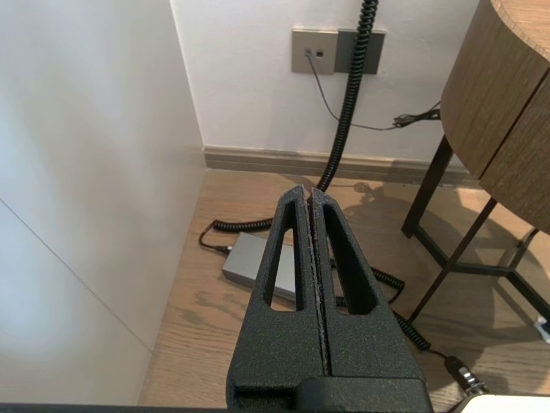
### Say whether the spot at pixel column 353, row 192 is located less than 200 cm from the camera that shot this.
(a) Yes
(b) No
a

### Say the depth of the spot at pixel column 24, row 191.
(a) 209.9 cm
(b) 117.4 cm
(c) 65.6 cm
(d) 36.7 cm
d

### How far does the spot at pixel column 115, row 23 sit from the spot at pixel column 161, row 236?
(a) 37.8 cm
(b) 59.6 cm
a

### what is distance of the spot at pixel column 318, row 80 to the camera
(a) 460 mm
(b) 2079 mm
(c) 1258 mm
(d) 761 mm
d

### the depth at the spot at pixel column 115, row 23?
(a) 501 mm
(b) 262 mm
a

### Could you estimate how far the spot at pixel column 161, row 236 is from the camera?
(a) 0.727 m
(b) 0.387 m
a

